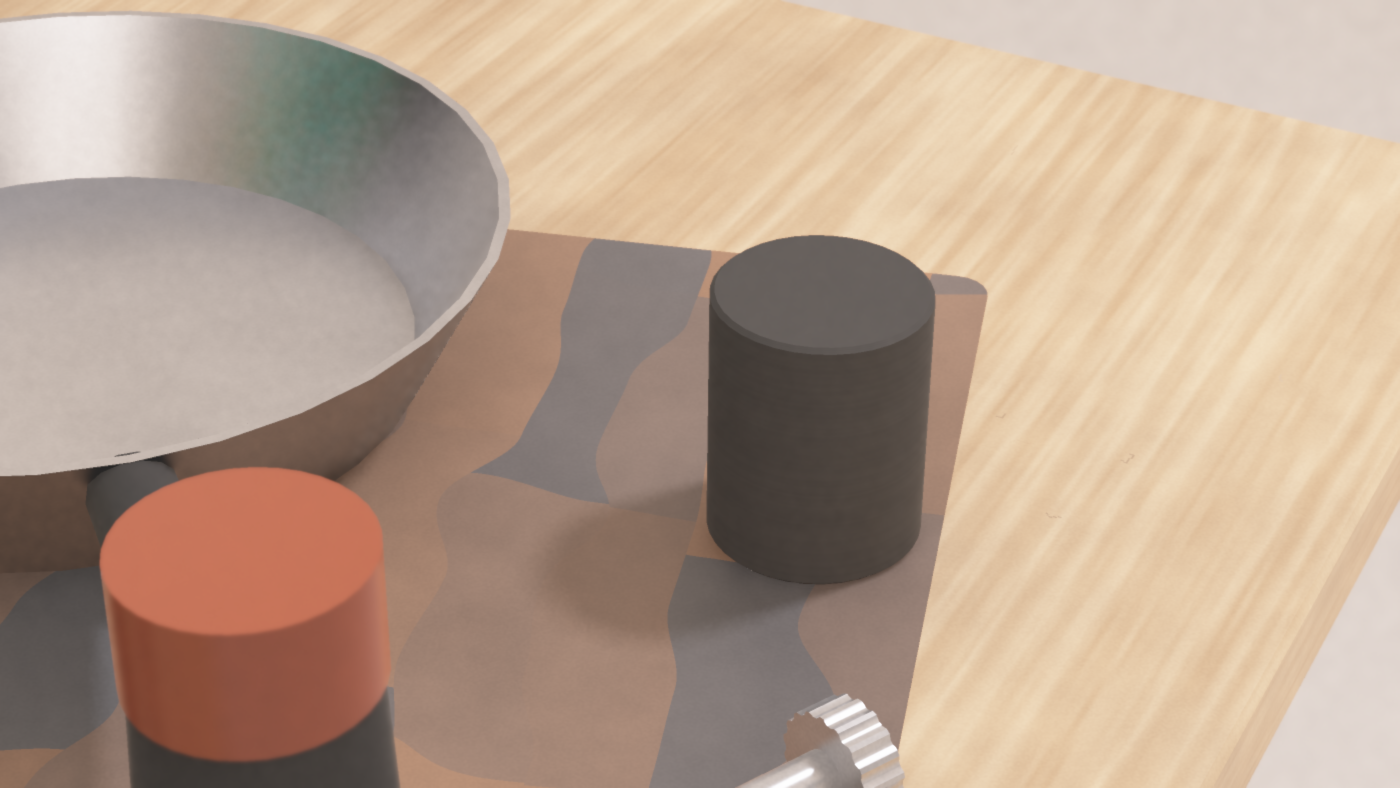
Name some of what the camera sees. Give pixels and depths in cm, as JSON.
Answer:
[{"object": "cylinder", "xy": [818, 407], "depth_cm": 64.7}]

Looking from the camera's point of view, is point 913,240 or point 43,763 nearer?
point 43,763

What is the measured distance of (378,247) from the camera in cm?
79.7

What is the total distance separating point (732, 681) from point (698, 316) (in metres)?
0.159

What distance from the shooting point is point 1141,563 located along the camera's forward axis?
26.99 inches

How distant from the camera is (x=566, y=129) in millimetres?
869

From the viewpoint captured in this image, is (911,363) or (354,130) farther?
(354,130)

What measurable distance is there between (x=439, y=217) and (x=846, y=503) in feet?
0.563

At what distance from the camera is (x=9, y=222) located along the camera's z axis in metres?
0.809

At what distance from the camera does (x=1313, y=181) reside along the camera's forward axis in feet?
2.776

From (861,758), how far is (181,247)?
0.991ft

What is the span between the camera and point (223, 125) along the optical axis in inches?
32.60

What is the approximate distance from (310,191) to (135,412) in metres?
0.114

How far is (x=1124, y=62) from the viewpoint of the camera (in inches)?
116.90

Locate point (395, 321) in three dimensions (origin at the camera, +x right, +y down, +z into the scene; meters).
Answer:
(-0.083, -0.020, 0.767)

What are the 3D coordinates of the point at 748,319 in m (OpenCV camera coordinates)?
(0.011, -0.017, 0.649)

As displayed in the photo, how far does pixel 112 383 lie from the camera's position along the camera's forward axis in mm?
740

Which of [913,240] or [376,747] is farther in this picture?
[913,240]
